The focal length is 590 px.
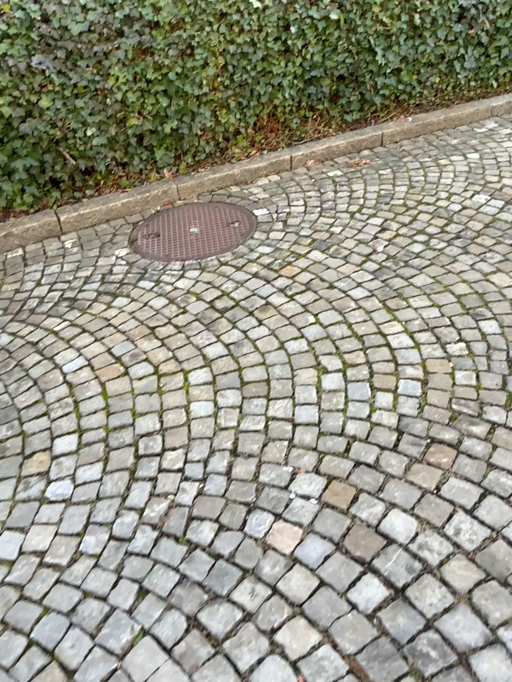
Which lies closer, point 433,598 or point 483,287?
point 433,598

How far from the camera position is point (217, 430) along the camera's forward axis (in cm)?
213

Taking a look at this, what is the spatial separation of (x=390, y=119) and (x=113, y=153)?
2.12 meters

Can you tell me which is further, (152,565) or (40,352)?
(40,352)

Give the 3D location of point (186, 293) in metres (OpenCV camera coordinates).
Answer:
(-0.34, -0.23, 2.91)

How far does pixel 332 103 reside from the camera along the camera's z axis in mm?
4206

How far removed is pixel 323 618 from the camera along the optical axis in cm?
154

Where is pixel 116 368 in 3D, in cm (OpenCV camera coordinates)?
(-58, 12, 247)

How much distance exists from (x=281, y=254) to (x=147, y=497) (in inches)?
64.9

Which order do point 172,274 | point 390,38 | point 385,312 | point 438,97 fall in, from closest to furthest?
1. point 385,312
2. point 172,274
3. point 390,38
4. point 438,97

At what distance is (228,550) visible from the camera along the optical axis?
1.73 metres

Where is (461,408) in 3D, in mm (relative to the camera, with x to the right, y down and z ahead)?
(733, 240, 2119)

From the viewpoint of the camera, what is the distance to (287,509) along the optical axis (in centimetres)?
183

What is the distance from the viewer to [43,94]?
338 cm

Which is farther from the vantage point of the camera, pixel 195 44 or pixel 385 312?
pixel 195 44

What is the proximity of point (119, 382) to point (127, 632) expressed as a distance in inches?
41.1

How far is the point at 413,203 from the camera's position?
11.5ft

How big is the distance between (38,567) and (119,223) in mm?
2371

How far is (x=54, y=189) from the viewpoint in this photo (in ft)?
12.2

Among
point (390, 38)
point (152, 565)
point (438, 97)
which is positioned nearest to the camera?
point (152, 565)

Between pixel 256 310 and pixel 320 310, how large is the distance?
30 cm

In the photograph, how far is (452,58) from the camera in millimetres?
4411

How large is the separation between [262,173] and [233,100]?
1.65 feet
